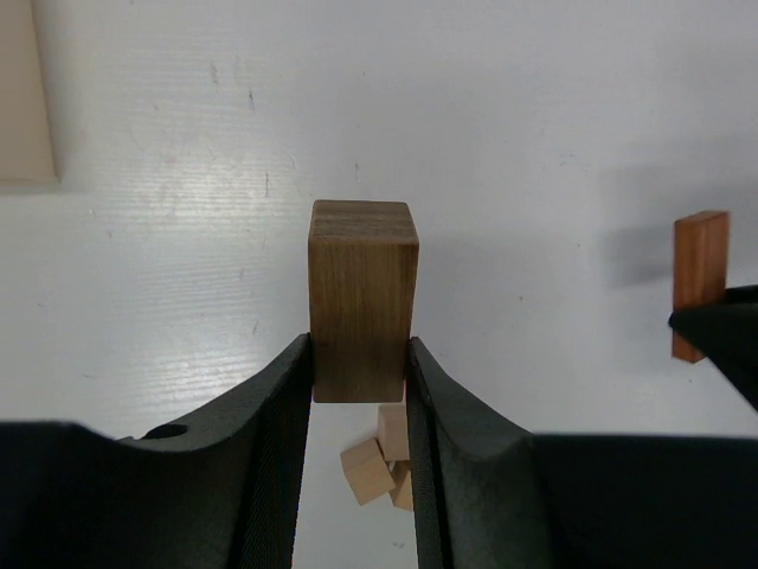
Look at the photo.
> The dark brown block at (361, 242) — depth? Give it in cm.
12.3 centimetres
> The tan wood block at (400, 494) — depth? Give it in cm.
34.0 centimetres
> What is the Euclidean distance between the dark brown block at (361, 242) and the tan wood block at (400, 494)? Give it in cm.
27.3 centimetres
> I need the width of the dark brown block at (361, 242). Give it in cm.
2.9 centimetres
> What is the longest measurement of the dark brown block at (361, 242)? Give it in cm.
6.3 centimetres
